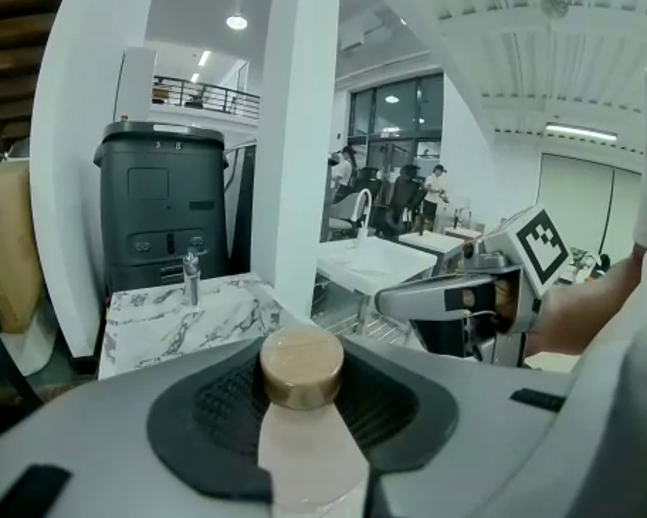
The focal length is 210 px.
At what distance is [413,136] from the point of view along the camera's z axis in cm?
512.7

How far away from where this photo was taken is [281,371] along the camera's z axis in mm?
88

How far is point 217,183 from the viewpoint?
85.9 cm

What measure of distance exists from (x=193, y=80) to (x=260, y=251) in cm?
620.8

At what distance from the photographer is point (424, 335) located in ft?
0.70

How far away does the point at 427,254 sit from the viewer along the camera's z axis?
4.306 ft

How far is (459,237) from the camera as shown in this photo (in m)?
2.56

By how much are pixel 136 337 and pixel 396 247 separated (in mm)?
1406

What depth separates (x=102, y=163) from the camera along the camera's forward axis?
0.52 meters

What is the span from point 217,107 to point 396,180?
5.29 meters

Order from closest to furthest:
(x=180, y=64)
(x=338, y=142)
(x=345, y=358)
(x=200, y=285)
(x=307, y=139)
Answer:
(x=345, y=358)
(x=200, y=285)
(x=307, y=139)
(x=180, y=64)
(x=338, y=142)

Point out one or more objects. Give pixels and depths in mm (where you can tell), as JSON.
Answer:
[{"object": "pale bottle", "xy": [308, 452]}, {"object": "sink", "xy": [185, 320], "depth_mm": 519}]

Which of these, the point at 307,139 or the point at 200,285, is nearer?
the point at 200,285

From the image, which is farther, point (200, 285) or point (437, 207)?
point (437, 207)

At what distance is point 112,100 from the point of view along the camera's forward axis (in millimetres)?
857

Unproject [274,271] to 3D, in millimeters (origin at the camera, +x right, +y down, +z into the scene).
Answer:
(-188, 51, 815)

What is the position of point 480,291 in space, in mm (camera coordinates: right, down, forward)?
(143, 32, 178)

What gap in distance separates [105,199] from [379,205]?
2.65 meters
